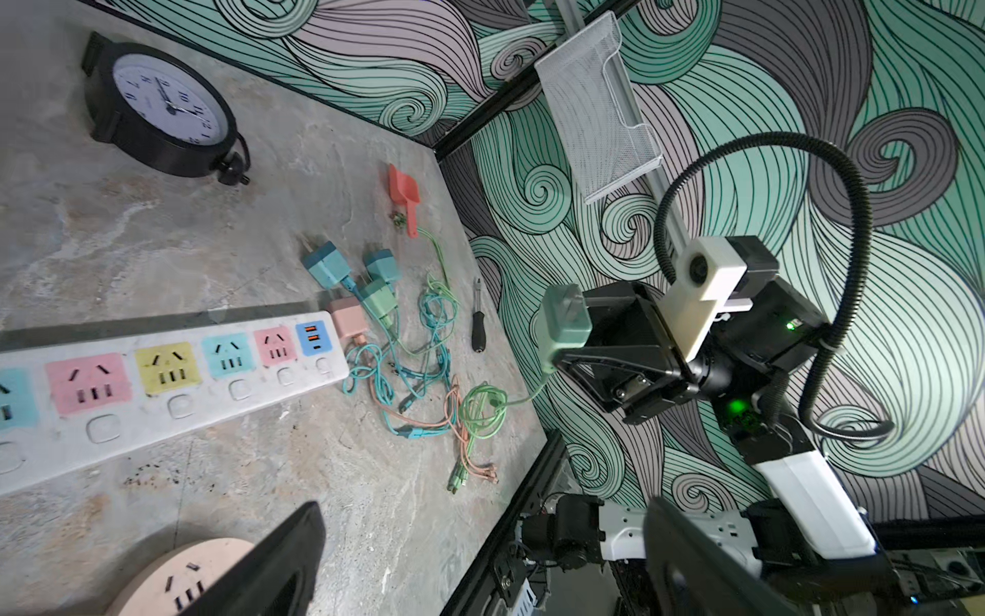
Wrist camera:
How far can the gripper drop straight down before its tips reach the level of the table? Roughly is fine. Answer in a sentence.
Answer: I'd estimate 307 millimetres.
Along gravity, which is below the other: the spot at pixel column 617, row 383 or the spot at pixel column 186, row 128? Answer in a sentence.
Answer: The spot at pixel column 186, row 128 is lower.
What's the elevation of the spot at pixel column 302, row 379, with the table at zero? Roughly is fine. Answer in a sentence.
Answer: It's 31 millimetres up.
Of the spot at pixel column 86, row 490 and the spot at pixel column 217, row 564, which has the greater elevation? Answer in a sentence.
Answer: The spot at pixel column 217, row 564 is higher.
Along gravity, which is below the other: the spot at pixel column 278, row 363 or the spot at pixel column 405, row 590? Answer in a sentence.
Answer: The spot at pixel column 405, row 590 is lower.
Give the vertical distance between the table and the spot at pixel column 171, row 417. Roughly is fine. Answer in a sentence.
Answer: Its height is 30 millimetres.
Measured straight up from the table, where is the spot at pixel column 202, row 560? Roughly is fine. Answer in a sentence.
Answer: Its height is 29 millimetres.
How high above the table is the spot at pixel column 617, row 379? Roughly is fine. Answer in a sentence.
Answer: It's 309 millimetres up.
